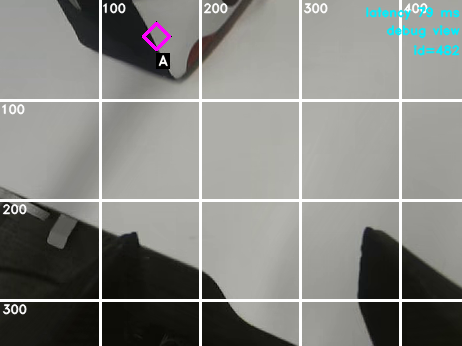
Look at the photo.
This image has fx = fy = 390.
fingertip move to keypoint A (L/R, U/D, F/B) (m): left by 0.08, up by 0.04, forward by 0.30
